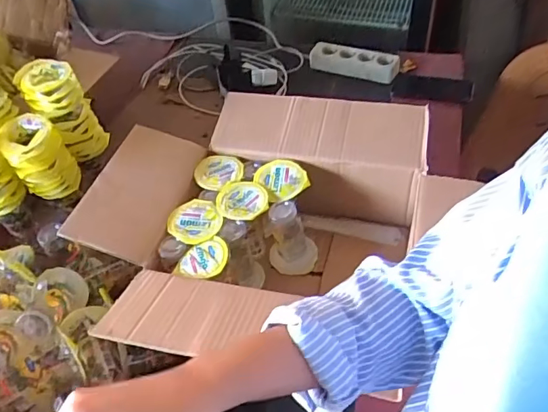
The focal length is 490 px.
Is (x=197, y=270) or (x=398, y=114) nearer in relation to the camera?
(x=197, y=270)

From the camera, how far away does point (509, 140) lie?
1.210 meters

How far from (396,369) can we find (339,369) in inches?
2.49

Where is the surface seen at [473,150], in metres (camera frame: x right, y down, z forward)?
(0.480, -0.133, 1.186)

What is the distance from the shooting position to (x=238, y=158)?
0.776 meters

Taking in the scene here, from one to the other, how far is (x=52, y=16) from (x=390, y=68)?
74.5 cm

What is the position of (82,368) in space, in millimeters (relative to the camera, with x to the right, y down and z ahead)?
(-232, 197, 596)

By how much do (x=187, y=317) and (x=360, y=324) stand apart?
257mm

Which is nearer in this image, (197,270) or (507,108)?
(197,270)

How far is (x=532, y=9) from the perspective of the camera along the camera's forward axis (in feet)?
4.723

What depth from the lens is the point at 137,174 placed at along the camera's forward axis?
72.6cm

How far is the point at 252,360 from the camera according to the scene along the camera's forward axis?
32.8 centimetres

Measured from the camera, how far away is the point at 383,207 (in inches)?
30.91

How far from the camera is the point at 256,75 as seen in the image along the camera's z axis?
112.2 cm

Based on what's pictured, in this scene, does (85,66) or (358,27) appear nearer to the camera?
(85,66)

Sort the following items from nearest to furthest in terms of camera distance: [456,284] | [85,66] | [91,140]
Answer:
[456,284]
[91,140]
[85,66]

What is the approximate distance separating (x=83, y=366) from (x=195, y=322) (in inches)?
6.47

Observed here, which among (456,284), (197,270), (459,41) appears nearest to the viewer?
(456,284)

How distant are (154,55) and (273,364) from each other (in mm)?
1132

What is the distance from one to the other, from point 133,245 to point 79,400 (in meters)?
0.390

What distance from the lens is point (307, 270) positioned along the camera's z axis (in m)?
0.766

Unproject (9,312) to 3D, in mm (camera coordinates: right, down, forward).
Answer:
(-330, 133, 615)

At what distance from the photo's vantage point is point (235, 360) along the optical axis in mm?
327
